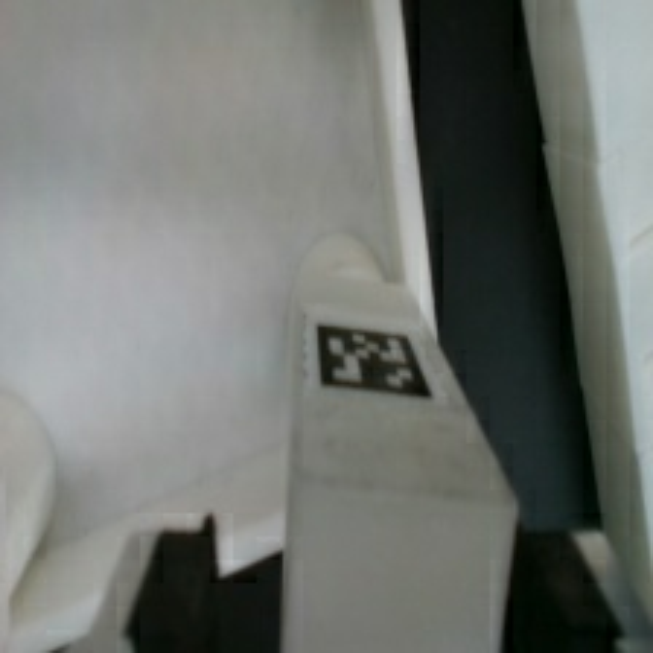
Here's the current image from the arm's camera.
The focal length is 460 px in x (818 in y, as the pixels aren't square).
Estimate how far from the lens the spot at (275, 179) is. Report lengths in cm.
14.4 cm.
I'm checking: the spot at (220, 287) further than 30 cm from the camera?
No.
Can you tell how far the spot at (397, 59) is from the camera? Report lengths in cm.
12.0 cm.
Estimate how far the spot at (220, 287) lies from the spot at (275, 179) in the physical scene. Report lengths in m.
0.027 m.
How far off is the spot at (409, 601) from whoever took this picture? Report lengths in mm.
66 mm.
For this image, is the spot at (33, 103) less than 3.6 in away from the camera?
No.
